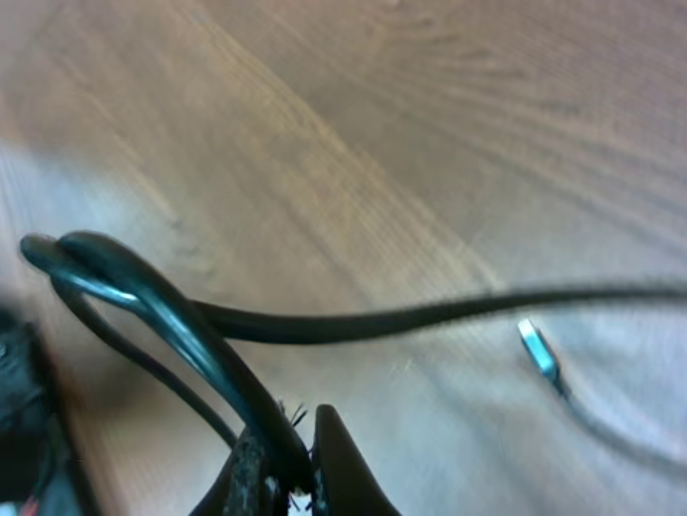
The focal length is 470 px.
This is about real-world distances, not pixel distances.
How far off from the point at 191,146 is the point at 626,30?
1.230 feet

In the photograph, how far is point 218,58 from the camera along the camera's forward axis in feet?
1.581

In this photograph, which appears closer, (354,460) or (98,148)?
(354,460)

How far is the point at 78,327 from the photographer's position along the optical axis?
45.7 cm

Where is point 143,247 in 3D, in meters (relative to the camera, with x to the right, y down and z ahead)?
(-0.199, -0.011, 0.449)

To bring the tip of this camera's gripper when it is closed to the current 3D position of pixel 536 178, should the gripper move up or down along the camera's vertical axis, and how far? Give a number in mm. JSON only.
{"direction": "up", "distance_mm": 88}

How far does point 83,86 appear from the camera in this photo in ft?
1.863

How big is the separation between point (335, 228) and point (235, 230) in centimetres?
9.8

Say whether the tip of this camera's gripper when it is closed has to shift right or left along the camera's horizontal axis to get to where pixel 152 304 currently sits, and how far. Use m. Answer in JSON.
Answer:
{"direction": "left", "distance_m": 0.024}

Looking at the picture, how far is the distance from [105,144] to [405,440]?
0.457 meters

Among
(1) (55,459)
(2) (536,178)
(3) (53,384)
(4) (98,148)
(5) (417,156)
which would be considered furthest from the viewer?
(4) (98,148)

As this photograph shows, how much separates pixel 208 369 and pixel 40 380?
46.5cm

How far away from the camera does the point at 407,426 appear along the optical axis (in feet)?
1.023

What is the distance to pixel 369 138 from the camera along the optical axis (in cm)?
38.2

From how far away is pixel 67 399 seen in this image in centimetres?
43.5

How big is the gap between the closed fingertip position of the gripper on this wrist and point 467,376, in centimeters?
23.3

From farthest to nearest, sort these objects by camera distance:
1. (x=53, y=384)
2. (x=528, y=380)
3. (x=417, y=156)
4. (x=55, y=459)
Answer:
(x=53, y=384) → (x=55, y=459) → (x=417, y=156) → (x=528, y=380)

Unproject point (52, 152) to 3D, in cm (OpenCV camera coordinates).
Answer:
(-36.8, -13.3, 55.7)

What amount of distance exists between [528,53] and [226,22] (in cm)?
31.6

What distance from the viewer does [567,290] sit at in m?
0.298

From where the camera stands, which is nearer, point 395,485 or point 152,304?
point 152,304

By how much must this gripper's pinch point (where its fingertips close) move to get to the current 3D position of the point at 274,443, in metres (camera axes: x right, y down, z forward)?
(-0.004, -0.005, -0.023)

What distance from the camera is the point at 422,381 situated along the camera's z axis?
1.036 feet

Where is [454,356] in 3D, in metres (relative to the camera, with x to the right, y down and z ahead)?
(0.073, 0.065, 0.313)

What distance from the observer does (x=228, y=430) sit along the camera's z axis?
0.360 meters

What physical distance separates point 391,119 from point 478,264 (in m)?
0.140
